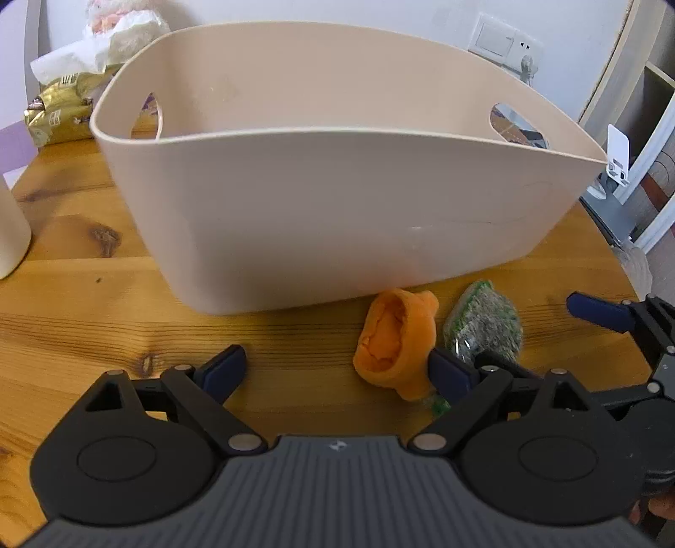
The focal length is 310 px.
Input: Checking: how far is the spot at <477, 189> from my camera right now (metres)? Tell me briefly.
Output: The spot at <477, 189> appears at a camera distance of 0.116 metres.
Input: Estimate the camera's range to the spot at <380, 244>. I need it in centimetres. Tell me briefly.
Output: Seen from the camera, the spot at <380, 244> lies at a depth of 13.4 centimetres.
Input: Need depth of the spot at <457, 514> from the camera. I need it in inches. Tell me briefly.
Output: The depth of the spot at <457, 514> is 1.5 inches.
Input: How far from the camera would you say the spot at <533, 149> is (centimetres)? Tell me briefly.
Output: The distance between the lens and the spot at <533, 149> is 10.2 centimetres.
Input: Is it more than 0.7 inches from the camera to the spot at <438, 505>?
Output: yep
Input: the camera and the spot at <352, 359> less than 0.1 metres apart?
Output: nope
